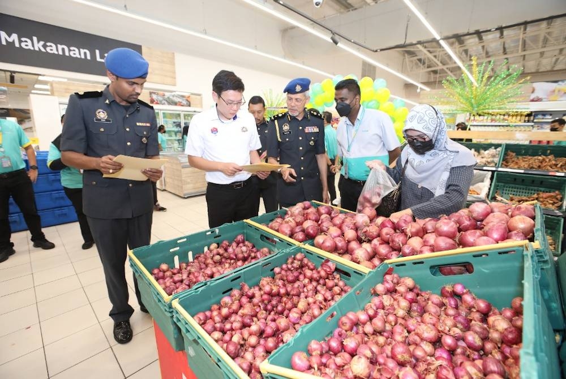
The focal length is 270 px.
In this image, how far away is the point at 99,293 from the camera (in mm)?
2801

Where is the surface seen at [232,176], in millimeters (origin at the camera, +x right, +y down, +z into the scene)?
(-427, -107, 2262)

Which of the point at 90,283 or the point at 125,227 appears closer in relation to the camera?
the point at 125,227

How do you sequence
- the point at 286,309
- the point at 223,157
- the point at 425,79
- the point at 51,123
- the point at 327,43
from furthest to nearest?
the point at 425,79
the point at 327,43
the point at 51,123
the point at 223,157
the point at 286,309

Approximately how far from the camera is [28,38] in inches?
233

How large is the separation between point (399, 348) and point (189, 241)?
1283mm

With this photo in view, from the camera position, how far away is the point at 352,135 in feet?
8.61

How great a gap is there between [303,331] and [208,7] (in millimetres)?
10498

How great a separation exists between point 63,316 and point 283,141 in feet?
8.64

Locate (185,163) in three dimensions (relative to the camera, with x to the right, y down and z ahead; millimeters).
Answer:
(-2328, -618, 6434)

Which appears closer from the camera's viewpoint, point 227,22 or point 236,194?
point 236,194

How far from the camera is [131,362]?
1.97 meters

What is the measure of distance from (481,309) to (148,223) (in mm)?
2138

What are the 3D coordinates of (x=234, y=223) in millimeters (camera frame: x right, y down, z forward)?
(-339, 233, 1855)

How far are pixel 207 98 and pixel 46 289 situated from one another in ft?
25.6

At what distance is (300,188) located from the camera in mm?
2789

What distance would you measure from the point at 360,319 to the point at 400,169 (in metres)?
1.49

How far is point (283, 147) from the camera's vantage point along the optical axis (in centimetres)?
280

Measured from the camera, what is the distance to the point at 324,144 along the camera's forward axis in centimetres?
284

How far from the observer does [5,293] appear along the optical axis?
9.11ft

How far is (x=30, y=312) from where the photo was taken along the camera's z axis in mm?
2504

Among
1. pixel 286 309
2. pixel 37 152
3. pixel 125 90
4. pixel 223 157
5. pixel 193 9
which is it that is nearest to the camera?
pixel 286 309

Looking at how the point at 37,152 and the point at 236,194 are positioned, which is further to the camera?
the point at 37,152
